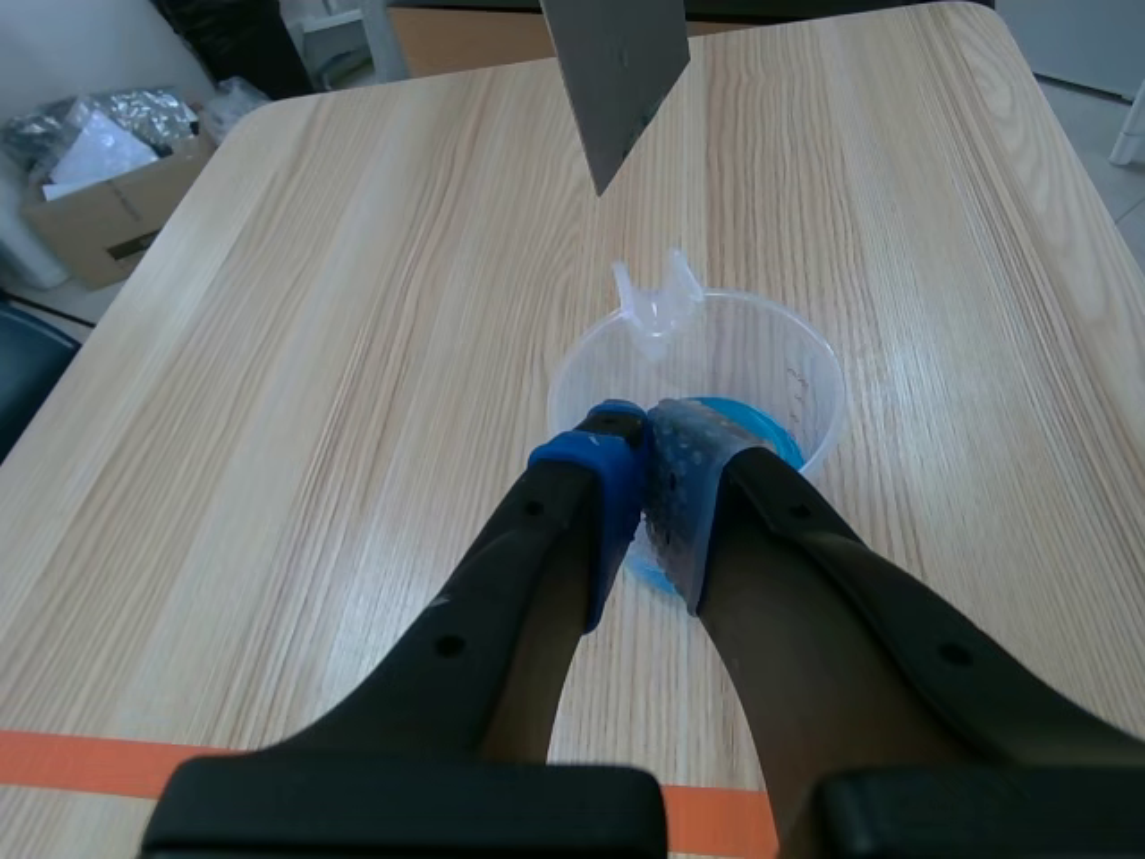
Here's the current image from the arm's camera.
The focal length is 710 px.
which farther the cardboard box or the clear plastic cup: The cardboard box.
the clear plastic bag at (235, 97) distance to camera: 1.855 m.
